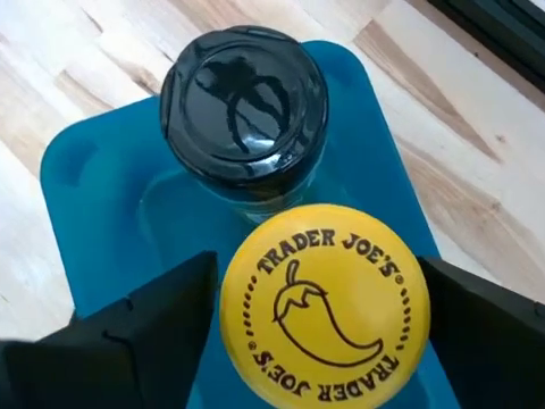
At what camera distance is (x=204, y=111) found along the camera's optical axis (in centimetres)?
9.0

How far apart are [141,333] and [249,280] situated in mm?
27

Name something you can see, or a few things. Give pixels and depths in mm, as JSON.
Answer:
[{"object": "blue tray", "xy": [101, 181], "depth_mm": 162}, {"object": "black-lidded jar", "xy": [245, 96], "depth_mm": 91}]

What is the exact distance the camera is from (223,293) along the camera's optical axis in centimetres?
8.6

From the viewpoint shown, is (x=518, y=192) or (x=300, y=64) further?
(x=518, y=192)

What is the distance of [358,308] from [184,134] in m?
0.057

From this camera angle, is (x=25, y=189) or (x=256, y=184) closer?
(x=256, y=184)

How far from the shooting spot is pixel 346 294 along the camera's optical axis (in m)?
0.080

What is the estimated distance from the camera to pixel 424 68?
205 mm

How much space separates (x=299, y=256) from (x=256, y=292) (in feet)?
0.041

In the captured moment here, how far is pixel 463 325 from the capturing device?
0.079 metres

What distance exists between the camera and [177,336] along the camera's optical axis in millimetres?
77

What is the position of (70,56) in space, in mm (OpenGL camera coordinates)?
(-118, 87, -220)

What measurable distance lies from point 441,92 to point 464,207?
0.065 m

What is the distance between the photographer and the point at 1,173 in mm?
212

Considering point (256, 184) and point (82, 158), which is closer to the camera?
point (256, 184)

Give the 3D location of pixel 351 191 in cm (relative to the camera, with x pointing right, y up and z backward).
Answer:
(4.2, 0.7, -19.5)

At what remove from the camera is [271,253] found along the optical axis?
83mm
